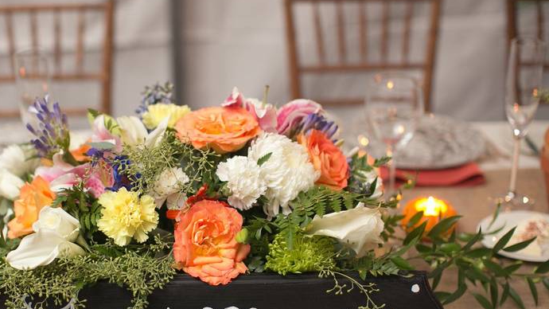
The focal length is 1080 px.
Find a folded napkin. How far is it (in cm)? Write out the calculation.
Position in the image: (441, 176)
Endpoints: (381, 174), (484, 177)
Span in pixels = sqrt((484 - 381)^2 + (177 - 174)^2) = 103 px
Real span ≈ 14.9 cm
Distance = focal length * real span / span in pixels = 1080 * 14.9 / 103 = 156.2 cm
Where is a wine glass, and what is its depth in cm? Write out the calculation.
Position in the image: (522, 101)
Endpoints: (512, 205), (528, 37)
Span in pixels = sqrt((528 - 512)^2 + (205 - 37)^2) = 169 px
Real span ≈ 22.2 cm
Distance = focal length * real span / span in pixels = 1080 * 22.2 / 169 = 141.9 cm
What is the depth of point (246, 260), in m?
1.171
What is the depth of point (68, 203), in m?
1.174
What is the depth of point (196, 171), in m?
1.172
